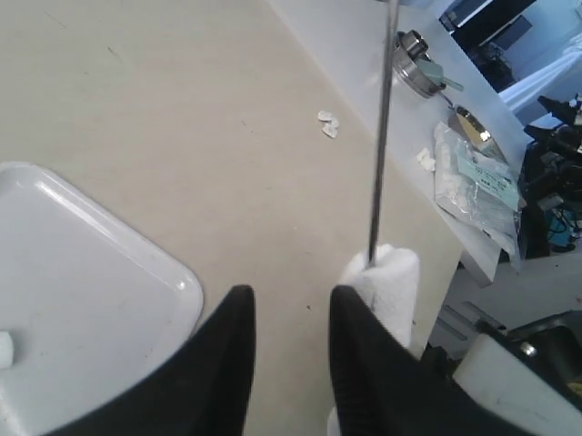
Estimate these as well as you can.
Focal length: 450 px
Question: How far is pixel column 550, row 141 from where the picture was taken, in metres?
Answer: ~1.314 meters

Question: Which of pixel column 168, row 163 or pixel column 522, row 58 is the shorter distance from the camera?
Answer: pixel column 168, row 163

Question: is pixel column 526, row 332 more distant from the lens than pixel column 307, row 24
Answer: no

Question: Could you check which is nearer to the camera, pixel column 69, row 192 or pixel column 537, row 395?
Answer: pixel column 537, row 395

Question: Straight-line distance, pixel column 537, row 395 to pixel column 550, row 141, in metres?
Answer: ~1.369 meters

